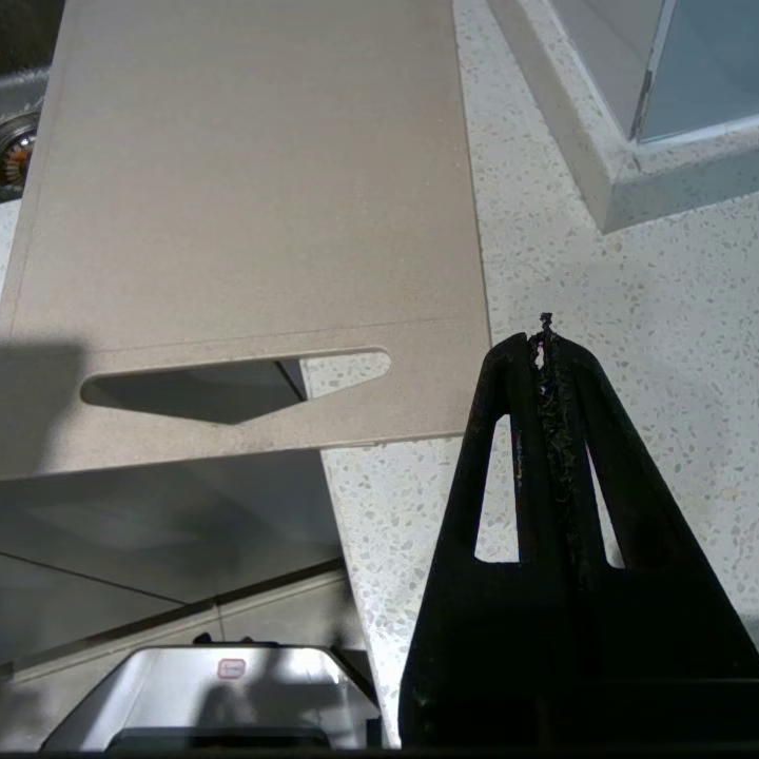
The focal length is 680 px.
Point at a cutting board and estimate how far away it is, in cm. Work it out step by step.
Location: (248, 219)
Opposite edges: (15, 239), (477, 239)
Size in the image = 477 - 15 = 462 px
Real size ≈ 25.8 cm
Depth = focal length · real size / size in the image = 680 · 25.8 / 462 = 38.0 cm
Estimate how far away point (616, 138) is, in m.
0.348
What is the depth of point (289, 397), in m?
0.351
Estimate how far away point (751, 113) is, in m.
0.351
